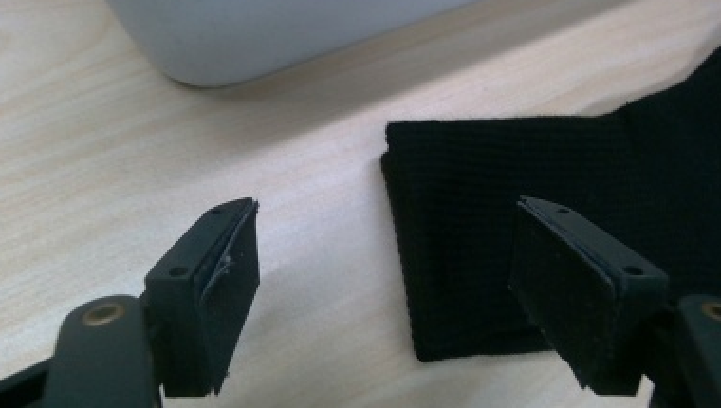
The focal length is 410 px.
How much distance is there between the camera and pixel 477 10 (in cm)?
18.3

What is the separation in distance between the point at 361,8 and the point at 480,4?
7.1 cm

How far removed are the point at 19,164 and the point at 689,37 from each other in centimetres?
28.4

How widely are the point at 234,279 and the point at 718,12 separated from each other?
0.26m

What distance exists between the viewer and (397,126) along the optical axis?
15.1cm

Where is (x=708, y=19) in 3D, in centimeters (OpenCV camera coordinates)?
(16.8, -8.9, 20.3)

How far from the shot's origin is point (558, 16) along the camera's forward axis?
0.19 meters

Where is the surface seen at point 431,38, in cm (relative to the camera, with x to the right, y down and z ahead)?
(3.0, -7.0, 17.4)

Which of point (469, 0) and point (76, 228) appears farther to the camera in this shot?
point (469, 0)

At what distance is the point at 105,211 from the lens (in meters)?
0.13

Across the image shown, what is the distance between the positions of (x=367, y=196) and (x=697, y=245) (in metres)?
0.13

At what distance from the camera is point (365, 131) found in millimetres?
155

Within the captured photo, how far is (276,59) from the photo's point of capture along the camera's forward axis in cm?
14.6

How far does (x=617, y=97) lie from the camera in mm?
179

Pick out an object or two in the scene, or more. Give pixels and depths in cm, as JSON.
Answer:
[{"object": "cuff", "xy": [473, 228], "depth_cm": 14.6}]

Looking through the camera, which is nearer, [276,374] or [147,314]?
[147,314]

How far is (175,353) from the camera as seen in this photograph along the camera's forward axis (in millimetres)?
67
